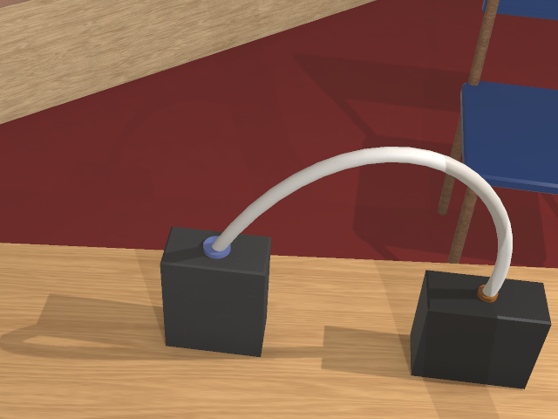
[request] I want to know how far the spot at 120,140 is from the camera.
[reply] about 2.66 m
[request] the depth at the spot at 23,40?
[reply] about 2.58 m
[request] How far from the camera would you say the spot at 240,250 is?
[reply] about 0.81 m
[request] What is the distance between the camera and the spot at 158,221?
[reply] about 2.38 m
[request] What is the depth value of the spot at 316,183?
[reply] about 2.54 m
